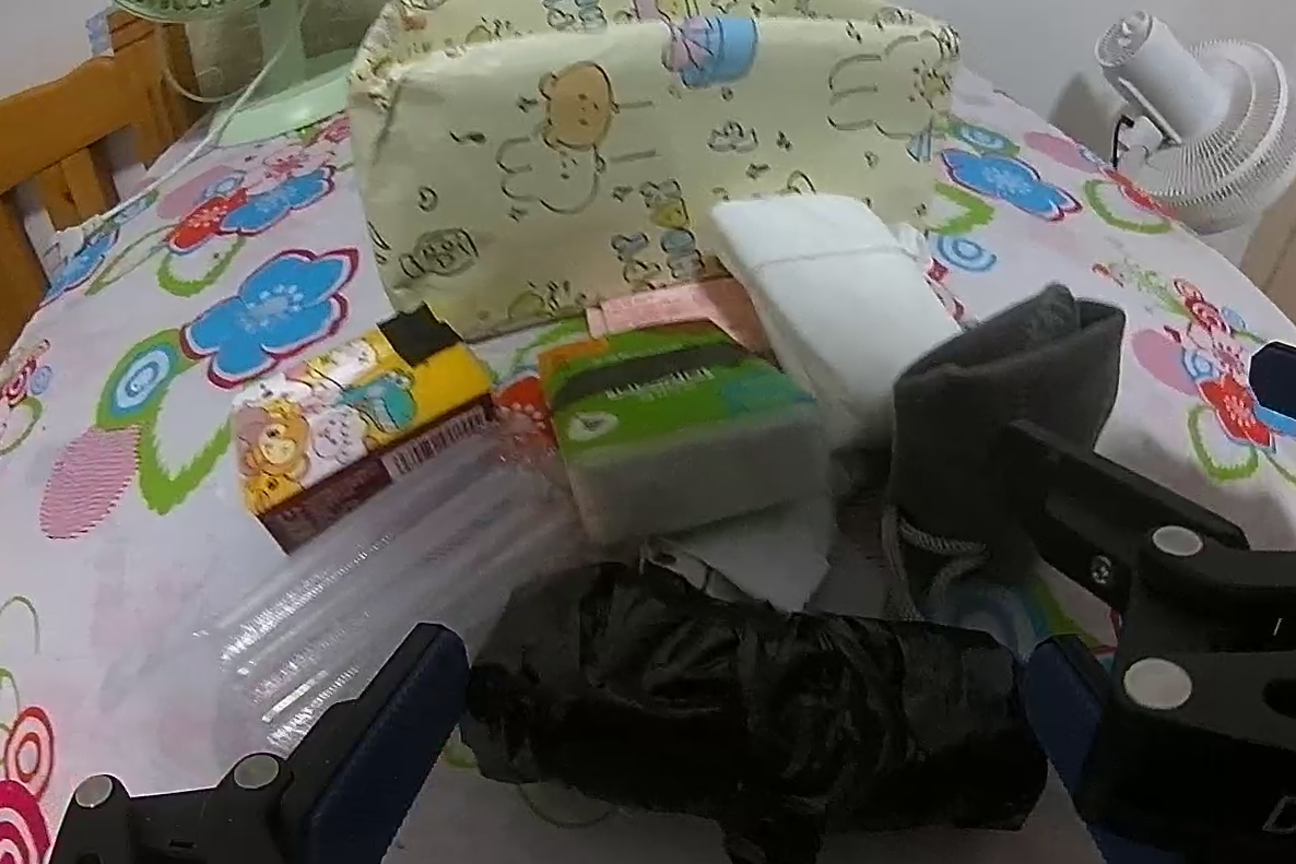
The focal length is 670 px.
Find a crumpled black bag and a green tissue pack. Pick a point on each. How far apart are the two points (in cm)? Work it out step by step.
Crumpled black bag: pixel (757, 713), depth ≈ 10.7 cm
Green tissue pack: pixel (681, 429), depth ≈ 12.7 cm
Gap across the image ≈ 5.0 cm
Depth gap = 12.7 − 10.7 = 2.0 cm
Total distance = √(gap across the image² + depth gap²) = √(5.0² + 2.0²) = 5.4 cm
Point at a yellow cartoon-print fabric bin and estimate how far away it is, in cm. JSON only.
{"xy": [648, 156], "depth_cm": 18.3}
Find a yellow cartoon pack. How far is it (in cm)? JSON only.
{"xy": [353, 418], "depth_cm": 15.3}
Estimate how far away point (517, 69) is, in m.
0.147
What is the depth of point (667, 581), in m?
0.131
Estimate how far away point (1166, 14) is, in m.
0.666
